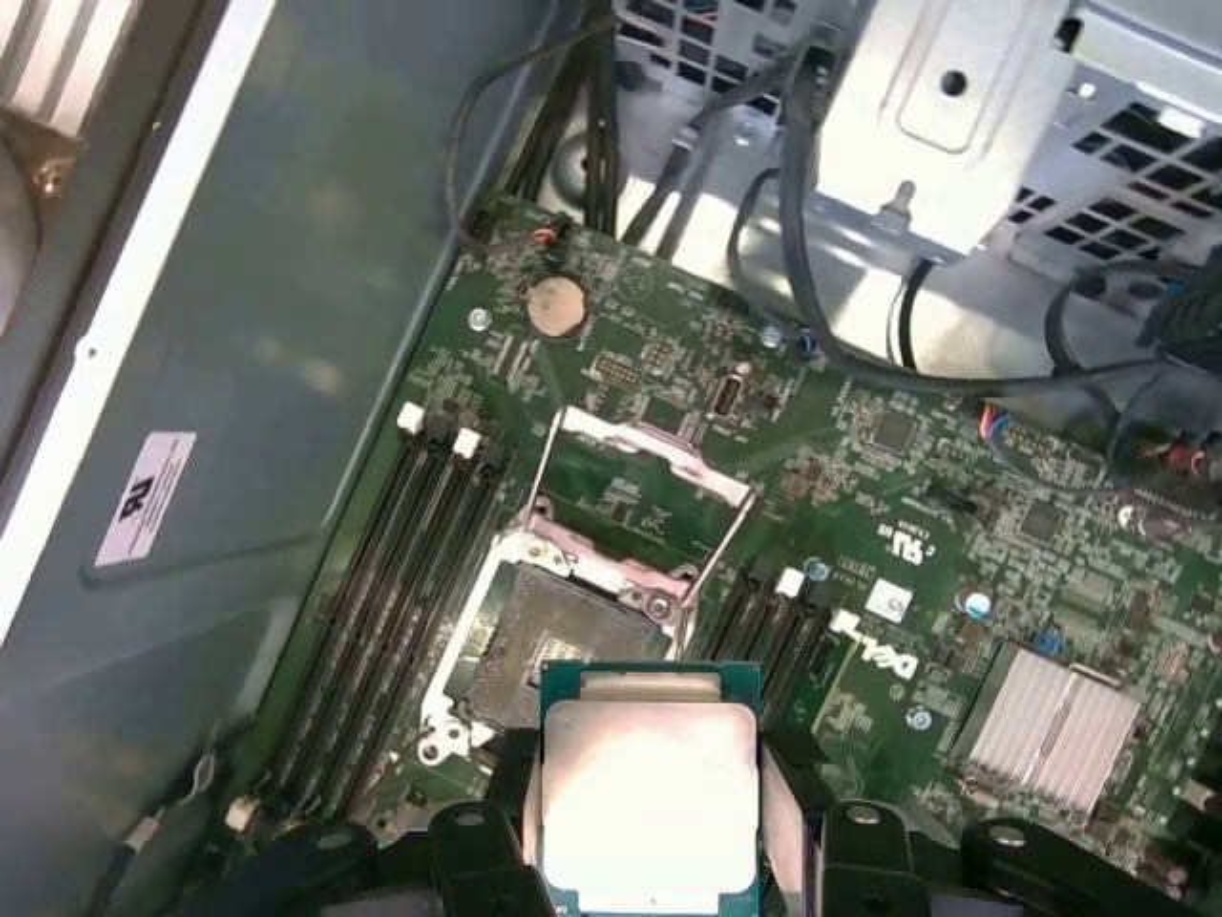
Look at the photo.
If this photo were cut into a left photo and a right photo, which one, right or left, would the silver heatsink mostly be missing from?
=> left
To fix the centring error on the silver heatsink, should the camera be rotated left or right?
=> right
